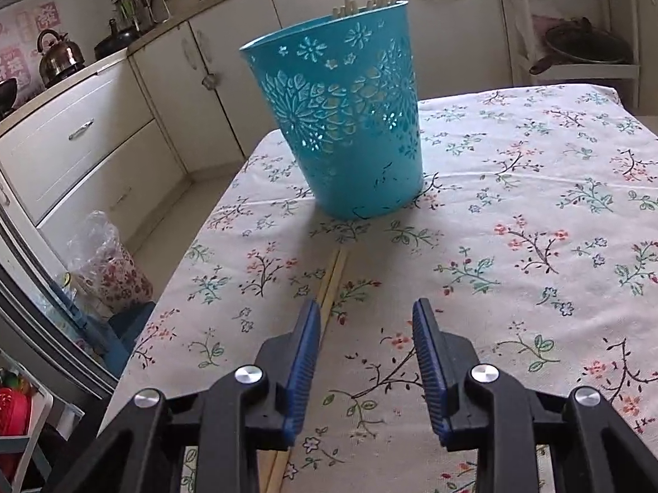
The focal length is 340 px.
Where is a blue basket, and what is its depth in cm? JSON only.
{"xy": [334, 80], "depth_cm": 20.5}
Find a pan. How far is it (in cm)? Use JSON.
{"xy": [573, 42], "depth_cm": 77.8}
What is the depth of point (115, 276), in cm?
82.9
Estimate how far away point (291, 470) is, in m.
0.14
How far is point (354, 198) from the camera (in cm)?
27.3
